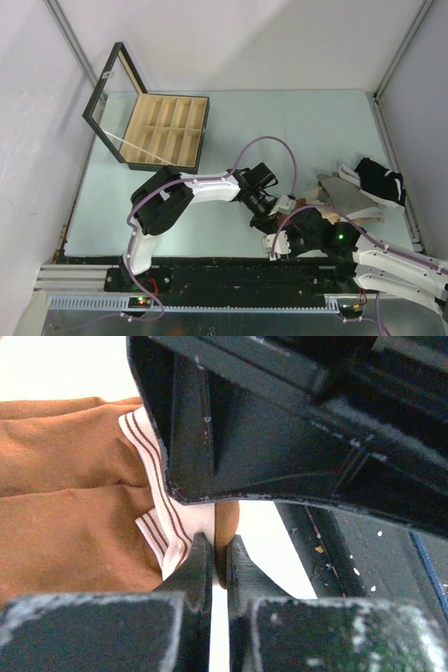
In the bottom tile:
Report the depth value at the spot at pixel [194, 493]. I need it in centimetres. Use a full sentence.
The distance between the lens and the spot at pixel [194, 493] is 11.7 cm.
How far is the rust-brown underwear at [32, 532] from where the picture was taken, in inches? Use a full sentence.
The distance from the camera to the rust-brown underwear at [32, 532] is 5.3 in.
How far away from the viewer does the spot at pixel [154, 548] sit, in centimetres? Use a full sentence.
The distance from the camera to the spot at pixel [154, 548] is 14.8 cm.
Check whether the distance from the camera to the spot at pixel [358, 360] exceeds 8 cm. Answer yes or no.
no
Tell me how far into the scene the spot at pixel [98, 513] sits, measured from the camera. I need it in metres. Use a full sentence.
The z-distance from the camera to the spot at pixel [98, 513] is 0.143 m.
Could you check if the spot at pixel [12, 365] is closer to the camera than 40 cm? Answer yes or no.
yes
